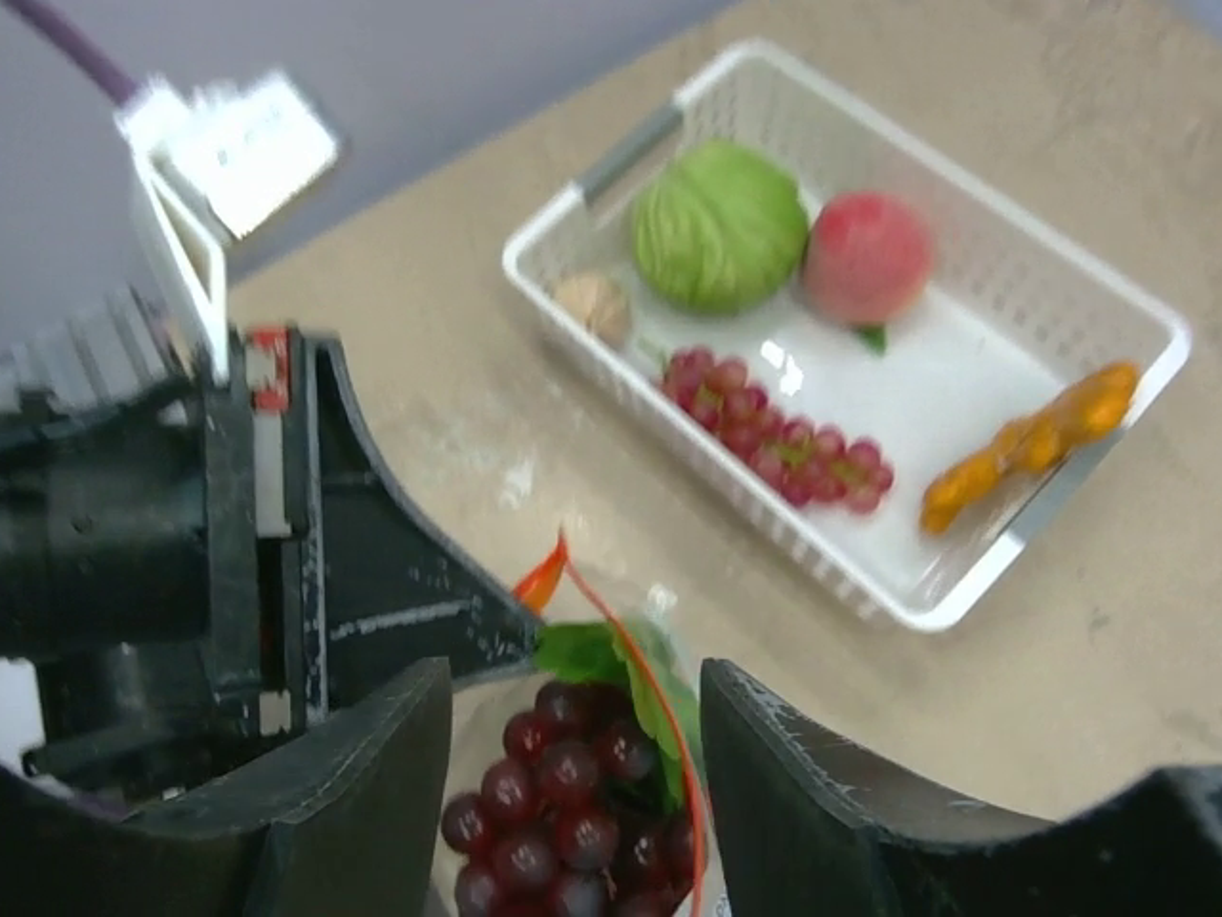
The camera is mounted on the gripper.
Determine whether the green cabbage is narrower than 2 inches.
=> No.
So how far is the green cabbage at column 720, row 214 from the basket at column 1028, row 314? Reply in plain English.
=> The distance from the green cabbage at column 720, row 214 to the basket at column 1028, row 314 is 7.3 inches.
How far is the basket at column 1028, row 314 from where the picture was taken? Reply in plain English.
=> The basket at column 1028, row 314 appears at a camera distance of 18.4 inches.
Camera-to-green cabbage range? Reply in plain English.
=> The depth at the green cabbage is 17.6 inches.
